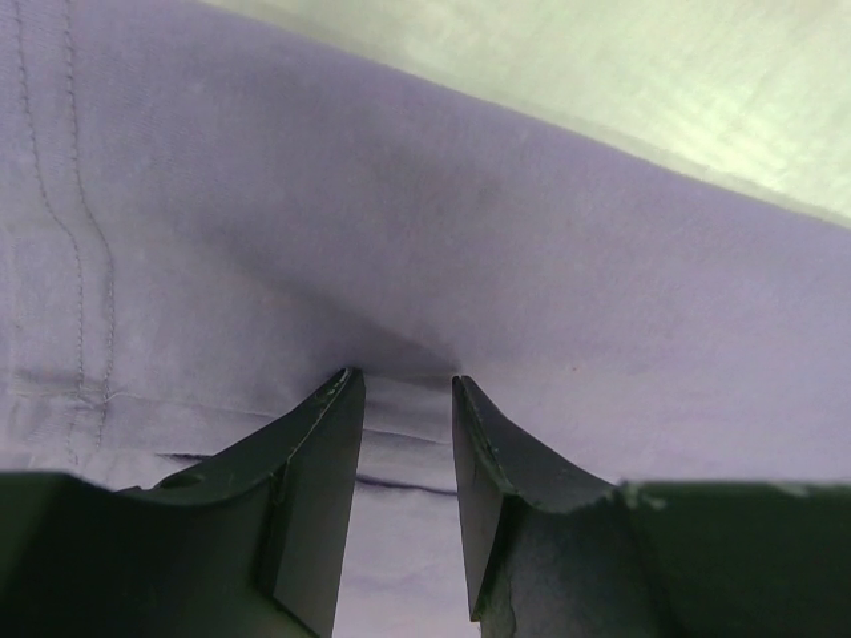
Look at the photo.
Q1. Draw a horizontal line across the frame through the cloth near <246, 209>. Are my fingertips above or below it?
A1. below

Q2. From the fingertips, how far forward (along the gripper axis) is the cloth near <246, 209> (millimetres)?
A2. 18

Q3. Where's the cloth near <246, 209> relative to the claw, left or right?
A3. left

